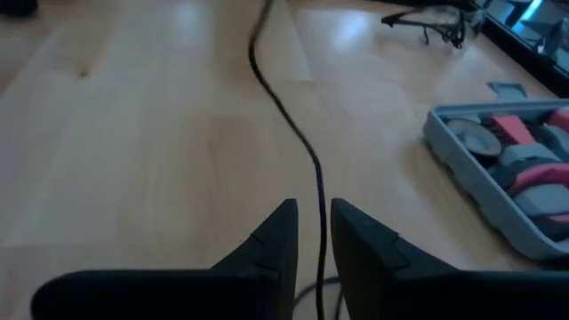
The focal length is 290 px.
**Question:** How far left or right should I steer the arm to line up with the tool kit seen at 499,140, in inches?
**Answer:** Just about 6.1 inches right.

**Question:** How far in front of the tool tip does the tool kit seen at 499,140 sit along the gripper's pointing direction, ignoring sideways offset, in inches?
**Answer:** Roughly 4.7 inches.

